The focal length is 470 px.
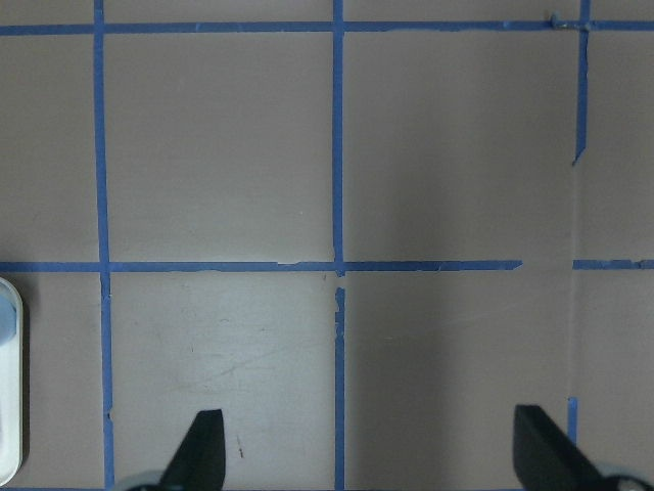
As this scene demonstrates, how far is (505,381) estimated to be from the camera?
1.606 feet

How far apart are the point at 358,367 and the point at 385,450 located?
92 millimetres

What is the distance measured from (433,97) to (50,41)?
0.390 meters

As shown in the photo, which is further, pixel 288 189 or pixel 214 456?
pixel 288 189

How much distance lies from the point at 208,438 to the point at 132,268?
1.303 feet

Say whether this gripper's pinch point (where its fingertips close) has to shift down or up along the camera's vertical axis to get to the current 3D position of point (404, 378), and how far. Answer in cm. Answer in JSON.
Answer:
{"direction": "down", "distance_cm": 7.9}

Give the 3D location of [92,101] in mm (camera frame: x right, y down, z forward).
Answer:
(-240, -147, 478)

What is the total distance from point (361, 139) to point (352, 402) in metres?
0.270

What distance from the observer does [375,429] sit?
493 mm

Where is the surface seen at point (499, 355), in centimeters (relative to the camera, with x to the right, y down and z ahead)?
(17.4, 11.1, 48.8)

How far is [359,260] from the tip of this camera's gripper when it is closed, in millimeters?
327

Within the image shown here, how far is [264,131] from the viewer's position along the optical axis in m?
0.478

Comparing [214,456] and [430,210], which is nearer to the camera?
[214,456]

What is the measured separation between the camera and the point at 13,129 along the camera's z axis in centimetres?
48.0

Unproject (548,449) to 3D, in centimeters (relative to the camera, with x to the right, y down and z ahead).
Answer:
(5.6, 5.2, 12.2)

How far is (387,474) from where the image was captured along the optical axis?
49.5cm

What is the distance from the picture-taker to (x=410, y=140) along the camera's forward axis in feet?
1.568

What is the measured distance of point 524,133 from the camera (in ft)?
1.564

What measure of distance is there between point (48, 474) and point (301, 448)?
0.270 metres

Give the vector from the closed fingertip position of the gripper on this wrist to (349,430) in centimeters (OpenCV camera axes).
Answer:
(0.8, 13.3, 33.3)

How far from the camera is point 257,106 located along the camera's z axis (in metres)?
0.477

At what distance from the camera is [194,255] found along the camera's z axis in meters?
0.485

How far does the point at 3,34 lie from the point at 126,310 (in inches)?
11.99

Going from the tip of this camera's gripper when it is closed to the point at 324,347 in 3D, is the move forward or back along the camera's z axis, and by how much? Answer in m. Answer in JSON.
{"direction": "forward", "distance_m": 0.329}
